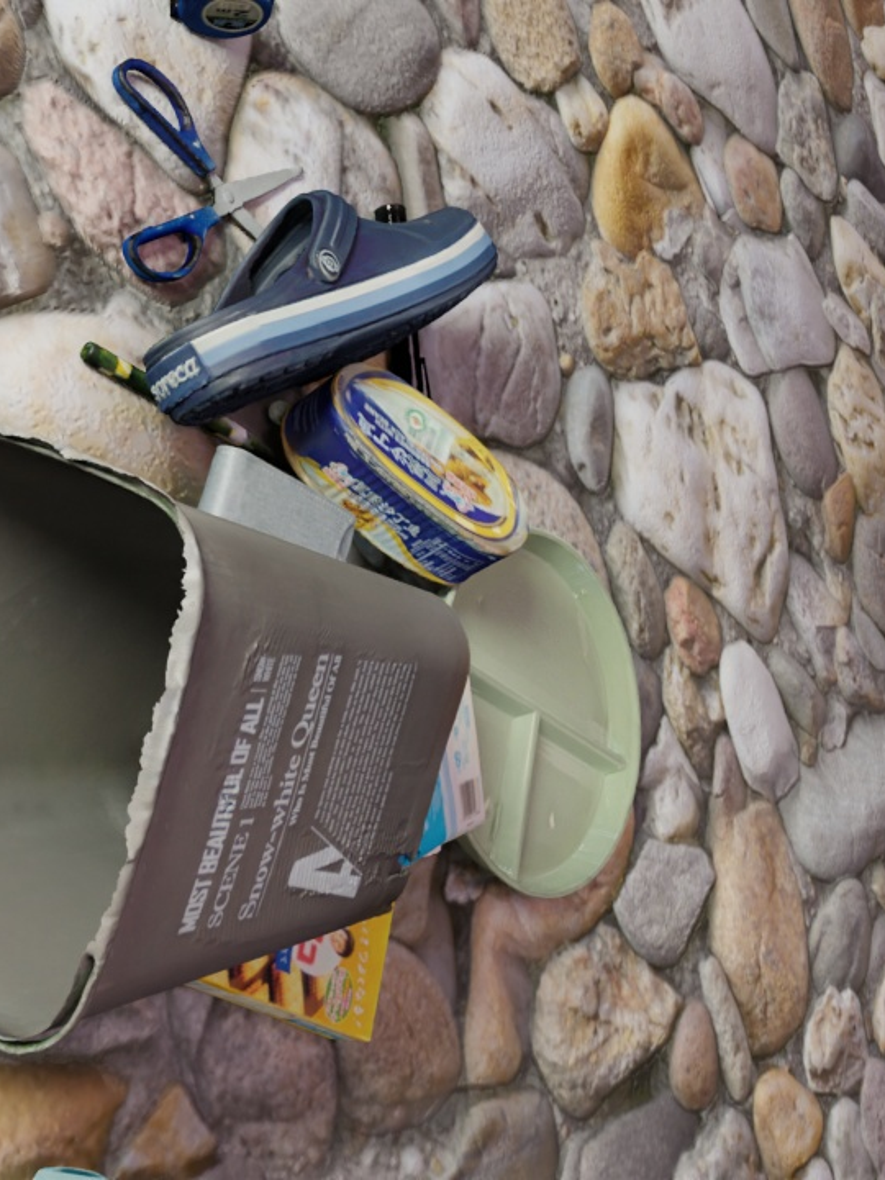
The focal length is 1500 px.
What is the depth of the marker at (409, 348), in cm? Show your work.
Edge pixels: (386, 204), (408, 383)
Actual size across the line of sight: about 11.2 cm
Apparent size = sqrt((408 - 386)^2 + (383 - 204)^2) = 180 px
Depth = focal length * actual size / apparent size = 1500 * 11.2 / 180 = 93.3 cm
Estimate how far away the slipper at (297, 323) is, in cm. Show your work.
Edge pixels: (145, 377), (484, 226)
Actual size across the line of sight: about 20.1 cm
Apparent size = sqrt((484 - 145)^2 + (377 - 226)^2) = 371 px
Depth = focal length * actual size / apparent size = 1500 * 20.1 / 371 = 81.3 cm
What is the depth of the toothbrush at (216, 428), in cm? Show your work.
Edge pixels: (81, 347), (289, 468)
Actual size across the line of sight: about 13.1 cm
Apparent size = sqrt((289 - 81)^2 + (468 - 347)^2) = 241 px
Depth = focal length * actual size / apparent size = 1500 * 13.1 / 241 = 81.5 cm
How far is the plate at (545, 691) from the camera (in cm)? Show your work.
Edge pixels: (536, 530), (555, 897)
Actual size across the line of sight: about 22.9 cm
Apparent size = sqrt((555 - 536)^2 + (897 - 530)^2) = 367 px
Depth = focal length * actual size / apparent size = 1500 * 22.9 / 367 = 93.6 cm
